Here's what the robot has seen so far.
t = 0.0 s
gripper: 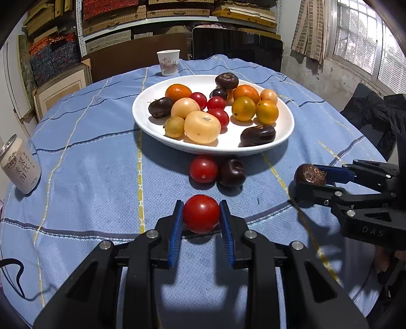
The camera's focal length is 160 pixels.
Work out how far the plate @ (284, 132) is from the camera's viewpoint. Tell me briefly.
Maybe 0.185 m.
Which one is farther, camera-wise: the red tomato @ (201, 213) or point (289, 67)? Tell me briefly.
That would be point (289, 67).
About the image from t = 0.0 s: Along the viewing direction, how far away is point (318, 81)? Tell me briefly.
Point (318, 81) sits about 1.008 m away.
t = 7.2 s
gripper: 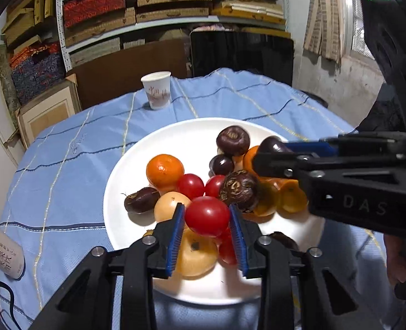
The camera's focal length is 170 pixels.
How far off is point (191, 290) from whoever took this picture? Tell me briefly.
0.109 m from the camera.
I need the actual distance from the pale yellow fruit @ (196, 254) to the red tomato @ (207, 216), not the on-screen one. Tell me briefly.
Looks like 0.045 m.
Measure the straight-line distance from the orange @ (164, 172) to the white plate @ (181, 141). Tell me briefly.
Close to 0.091 m.
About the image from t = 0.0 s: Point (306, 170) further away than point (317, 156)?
No.
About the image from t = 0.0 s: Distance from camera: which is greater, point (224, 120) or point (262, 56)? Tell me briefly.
Point (262, 56) is farther.
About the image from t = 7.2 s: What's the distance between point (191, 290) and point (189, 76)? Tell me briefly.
roughly 1.317 m
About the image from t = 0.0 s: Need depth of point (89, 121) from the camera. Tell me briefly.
The depth is 0.255 m.
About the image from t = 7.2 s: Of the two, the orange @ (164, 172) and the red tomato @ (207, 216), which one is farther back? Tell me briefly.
It's the orange.
